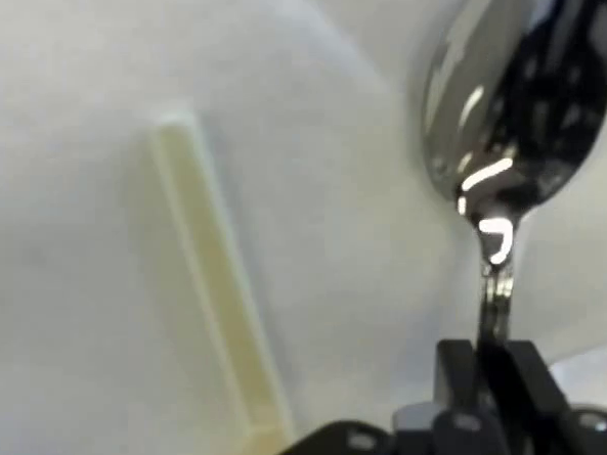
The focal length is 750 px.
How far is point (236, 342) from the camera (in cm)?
17.3
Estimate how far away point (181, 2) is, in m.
0.125
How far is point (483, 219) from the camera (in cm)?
15.1
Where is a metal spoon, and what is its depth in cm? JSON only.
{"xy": [520, 80], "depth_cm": 13.5}
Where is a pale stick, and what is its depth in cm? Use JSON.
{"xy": [218, 273], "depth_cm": 16.0}
